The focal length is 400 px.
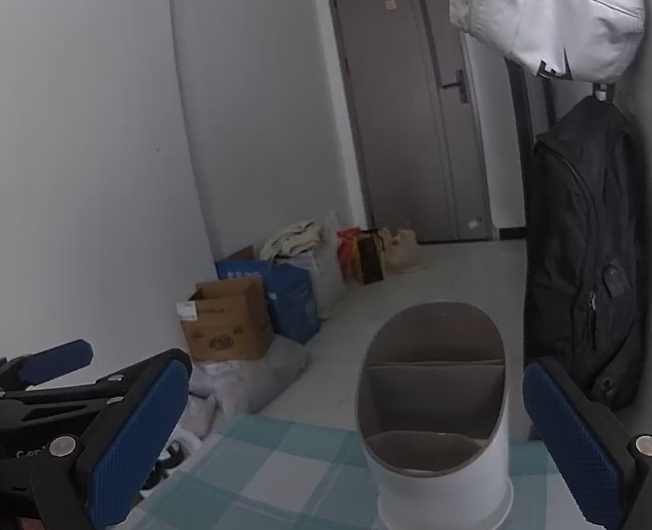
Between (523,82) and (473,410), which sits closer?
(473,410)

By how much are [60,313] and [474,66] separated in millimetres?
2397

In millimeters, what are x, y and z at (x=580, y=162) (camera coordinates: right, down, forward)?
(284, -113, 374)

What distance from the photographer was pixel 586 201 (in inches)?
14.38

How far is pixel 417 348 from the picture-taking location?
31.0cm

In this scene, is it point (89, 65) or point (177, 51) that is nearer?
point (89, 65)

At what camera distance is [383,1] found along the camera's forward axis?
2187 mm

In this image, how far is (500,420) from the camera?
22.1cm

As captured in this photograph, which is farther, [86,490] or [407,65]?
[407,65]

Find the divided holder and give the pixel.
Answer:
(439,428)

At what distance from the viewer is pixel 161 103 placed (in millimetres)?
1252

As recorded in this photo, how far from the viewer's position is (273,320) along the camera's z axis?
56.93 inches

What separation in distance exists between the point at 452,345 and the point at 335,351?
3.909ft

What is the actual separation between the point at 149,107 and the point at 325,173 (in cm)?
133.8

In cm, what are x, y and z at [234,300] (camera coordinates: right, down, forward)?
(-27.7, 10.8, 120.2)

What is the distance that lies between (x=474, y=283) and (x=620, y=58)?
5.183 ft

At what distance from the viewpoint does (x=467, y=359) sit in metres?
0.293

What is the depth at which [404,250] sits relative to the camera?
2128 millimetres
